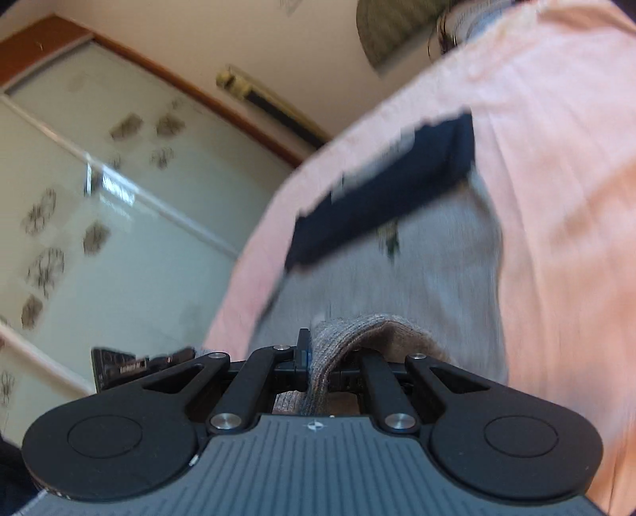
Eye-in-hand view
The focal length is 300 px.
Along the depth axis, the point at column 422, row 264 lies beyond the point at column 450, row 376 by 0.192 meters.
Comparing the point at column 106, row 130 with the point at column 281, row 360, the nearer to the camera is the point at column 281, row 360.
Measured from the camera, the point at column 528, row 180 is 0.197 meters away.
The z-distance from the camera to the point at column 313, row 255 is 0.461 meters.
